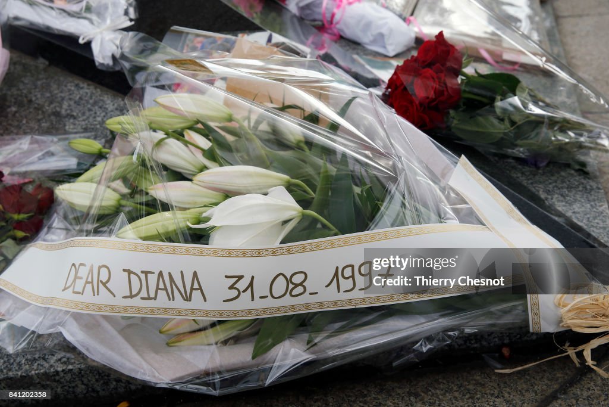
### Please tell me whether the white lily flower located at 254,220 or the dark red rose bouquet located at 485,108 is farther from the camera.
the dark red rose bouquet

